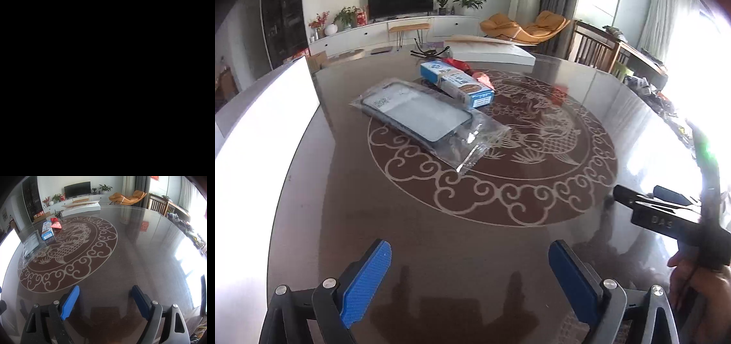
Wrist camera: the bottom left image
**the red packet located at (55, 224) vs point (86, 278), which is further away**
red packet located at (55, 224)

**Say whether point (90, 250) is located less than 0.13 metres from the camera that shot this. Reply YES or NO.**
NO

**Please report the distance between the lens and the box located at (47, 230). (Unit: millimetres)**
207

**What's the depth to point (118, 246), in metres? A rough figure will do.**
0.18

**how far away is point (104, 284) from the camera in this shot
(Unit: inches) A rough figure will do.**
5

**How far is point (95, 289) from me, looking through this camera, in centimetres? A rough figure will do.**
12

